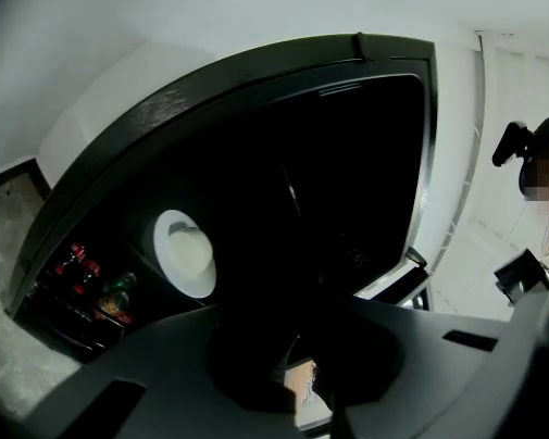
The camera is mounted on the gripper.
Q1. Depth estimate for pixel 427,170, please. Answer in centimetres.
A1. approx. 13.3 centimetres

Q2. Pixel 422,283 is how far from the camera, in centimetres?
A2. approx. 21.3 centimetres

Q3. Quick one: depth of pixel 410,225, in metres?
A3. approx. 0.187 metres

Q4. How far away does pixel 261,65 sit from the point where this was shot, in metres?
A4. approx. 0.073 metres

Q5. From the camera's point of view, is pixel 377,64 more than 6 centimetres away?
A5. yes

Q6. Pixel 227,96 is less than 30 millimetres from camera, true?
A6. no

